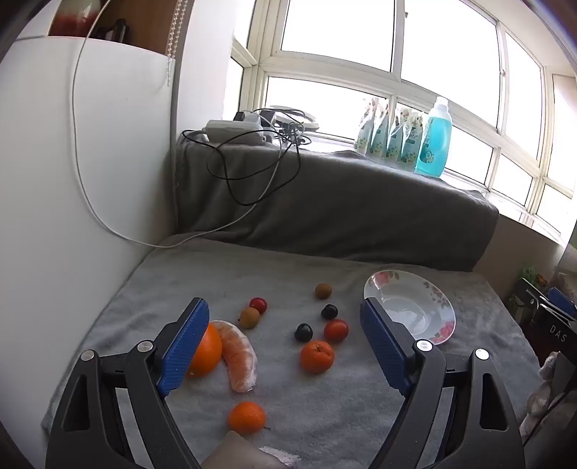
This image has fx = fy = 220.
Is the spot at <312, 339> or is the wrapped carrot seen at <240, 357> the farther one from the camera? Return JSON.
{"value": "spot at <312, 339>"}
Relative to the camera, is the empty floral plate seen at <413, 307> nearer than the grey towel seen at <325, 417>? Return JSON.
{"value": false}
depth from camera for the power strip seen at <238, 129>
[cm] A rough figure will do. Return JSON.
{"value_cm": 42}
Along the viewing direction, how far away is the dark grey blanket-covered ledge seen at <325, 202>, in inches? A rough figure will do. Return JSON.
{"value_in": 17}
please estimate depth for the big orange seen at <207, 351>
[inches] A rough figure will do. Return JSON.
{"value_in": 8}
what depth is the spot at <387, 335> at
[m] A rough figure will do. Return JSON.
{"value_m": 0.08}
